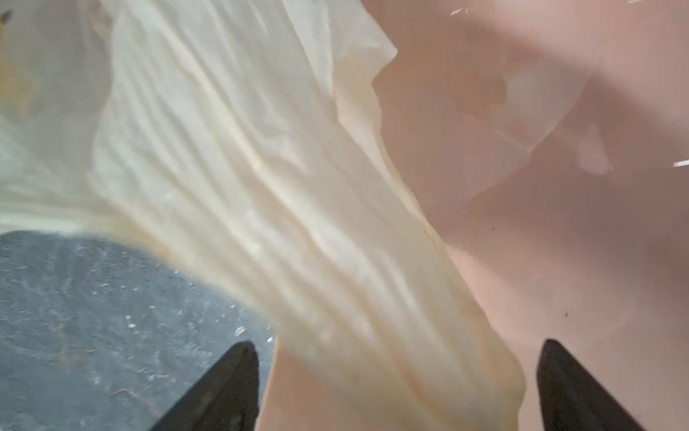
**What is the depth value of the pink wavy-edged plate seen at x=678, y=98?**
about 12.3 centimeters

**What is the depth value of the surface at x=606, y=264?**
about 15.6 centimeters

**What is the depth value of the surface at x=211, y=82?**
about 7.9 centimeters

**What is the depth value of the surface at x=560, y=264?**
about 16.4 centimeters

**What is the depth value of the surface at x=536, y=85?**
about 14.7 centimeters

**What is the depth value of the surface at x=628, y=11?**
about 11.5 centimeters

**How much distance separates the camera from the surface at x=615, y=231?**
about 15.2 centimeters

